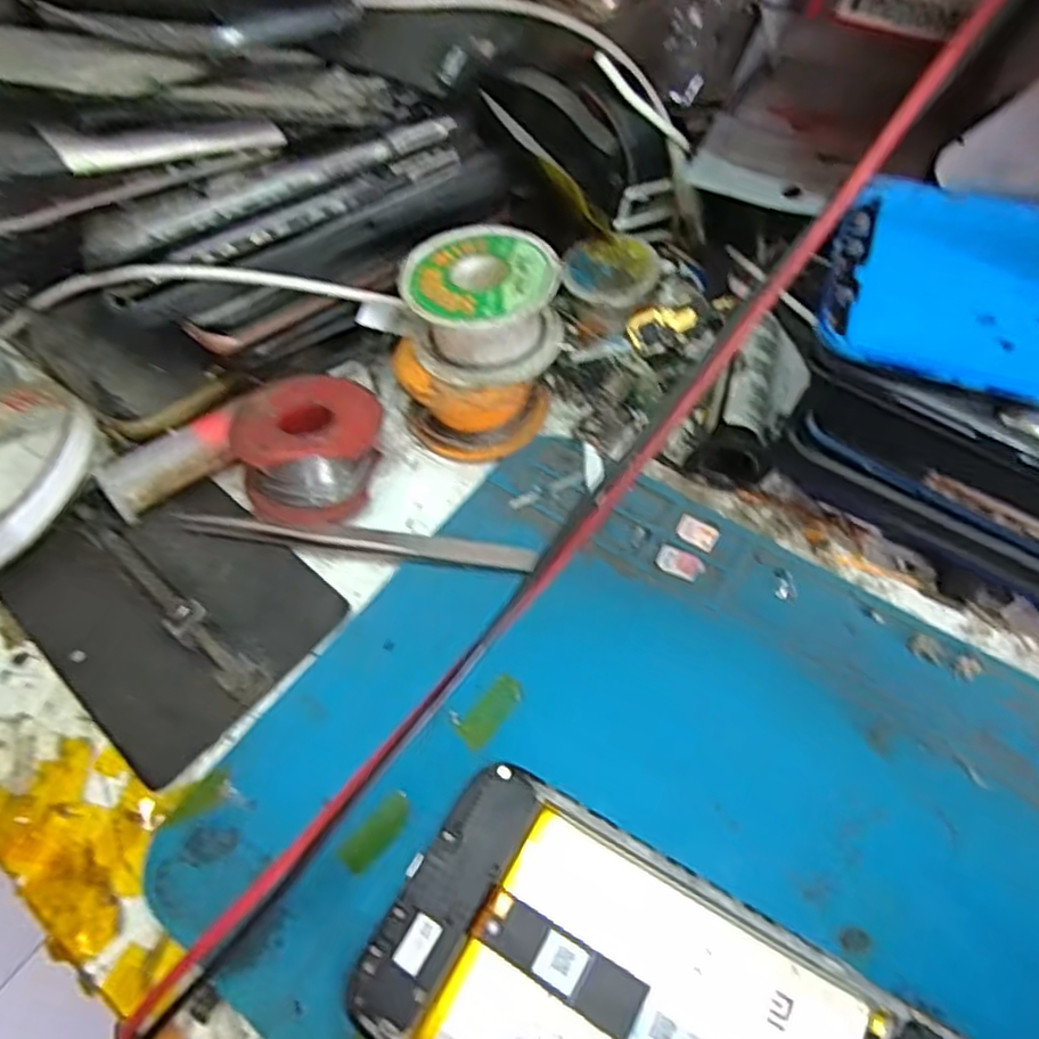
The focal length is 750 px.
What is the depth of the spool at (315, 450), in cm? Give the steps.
Edges: (228, 451), (379, 451)
Actual size across the line of sight ~ 5.5 cm
Size in pixels = 379 - 228 = 151 px
Depth = focal length * actual size / size in pixels = 750 * 5.5 / 151 = 27.3 cm
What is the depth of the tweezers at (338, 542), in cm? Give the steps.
Edges: (176, 519), (537, 561)
Actual size across the line of sight ~ 12.9 cm
Size in pixels = sqrt((537 - 176)**2 + (561 - 519)**2) = 363 px
Depth = focal length * actual size / size in pixels = 750 * 12.9 / 363 = 26.7 cm
